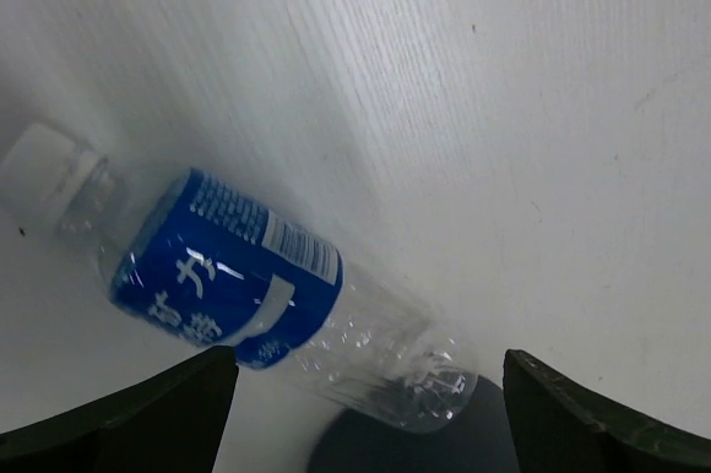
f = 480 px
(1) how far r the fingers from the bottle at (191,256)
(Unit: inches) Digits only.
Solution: 2.6
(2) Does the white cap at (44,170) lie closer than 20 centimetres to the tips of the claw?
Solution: Yes
